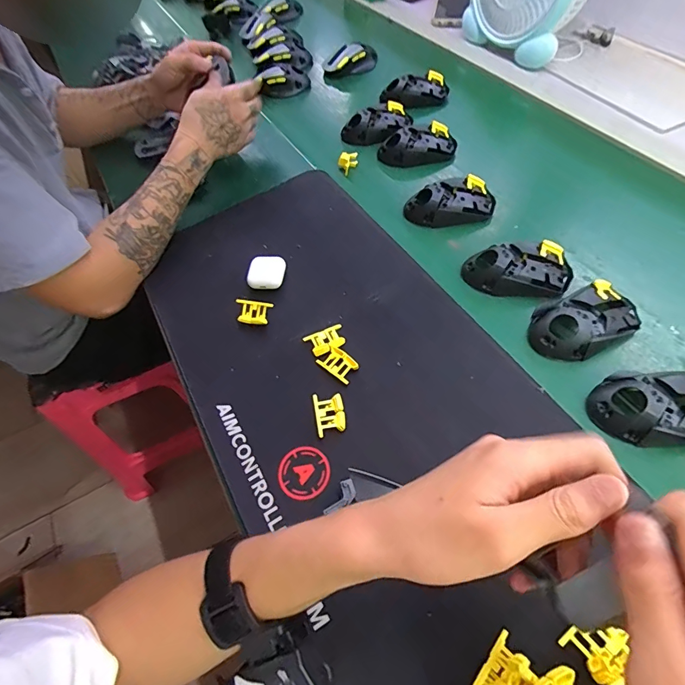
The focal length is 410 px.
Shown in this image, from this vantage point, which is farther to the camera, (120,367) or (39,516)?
(39,516)

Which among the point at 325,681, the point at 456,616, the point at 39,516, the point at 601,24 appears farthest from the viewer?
the point at 39,516

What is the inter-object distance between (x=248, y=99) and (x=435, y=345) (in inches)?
18.44

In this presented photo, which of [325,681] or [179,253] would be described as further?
[179,253]

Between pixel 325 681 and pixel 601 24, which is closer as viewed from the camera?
pixel 325 681

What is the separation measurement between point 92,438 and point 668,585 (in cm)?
99.4

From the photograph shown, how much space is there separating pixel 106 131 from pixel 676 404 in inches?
38.58

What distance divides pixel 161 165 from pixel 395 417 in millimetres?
447

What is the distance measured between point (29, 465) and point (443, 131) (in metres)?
1.37

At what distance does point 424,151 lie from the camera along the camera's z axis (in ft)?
2.05

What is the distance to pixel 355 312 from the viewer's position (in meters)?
0.47

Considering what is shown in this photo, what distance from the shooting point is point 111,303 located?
506 mm

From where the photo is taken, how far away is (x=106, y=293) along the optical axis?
485 mm

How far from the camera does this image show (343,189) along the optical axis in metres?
0.61

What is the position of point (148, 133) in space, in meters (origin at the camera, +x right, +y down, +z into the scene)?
(-0.360, -0.387, 0.747)

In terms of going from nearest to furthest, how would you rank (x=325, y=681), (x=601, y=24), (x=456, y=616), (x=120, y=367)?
(x=325, y=681) → (x=456, y=616) → (x=120, y=367) → (x=601, y=24)

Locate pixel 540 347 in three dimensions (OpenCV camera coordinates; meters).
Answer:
(0.205, 0.006, 0.426)

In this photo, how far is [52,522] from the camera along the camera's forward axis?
1.09 metres

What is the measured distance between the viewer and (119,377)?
77.1 cm

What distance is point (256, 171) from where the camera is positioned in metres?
0.69

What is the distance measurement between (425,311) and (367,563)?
0.946ft

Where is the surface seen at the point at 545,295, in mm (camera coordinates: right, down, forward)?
(234, -54, 476)

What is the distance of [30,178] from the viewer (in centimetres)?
42.6
